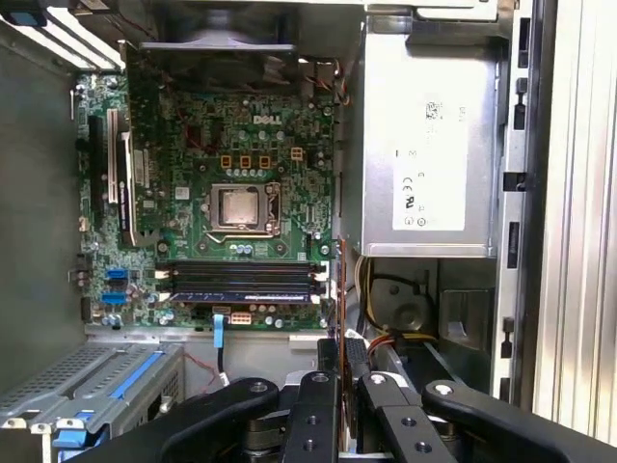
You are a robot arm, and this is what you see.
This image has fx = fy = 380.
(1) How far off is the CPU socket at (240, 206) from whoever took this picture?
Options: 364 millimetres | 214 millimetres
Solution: 364 millimetres
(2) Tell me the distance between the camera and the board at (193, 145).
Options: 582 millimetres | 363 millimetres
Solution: 363 millimetres
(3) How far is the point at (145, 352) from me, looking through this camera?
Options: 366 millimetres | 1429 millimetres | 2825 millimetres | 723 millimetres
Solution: 366 millimetres
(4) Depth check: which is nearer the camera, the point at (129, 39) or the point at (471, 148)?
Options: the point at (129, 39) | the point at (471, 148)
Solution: the point at (471, 148)
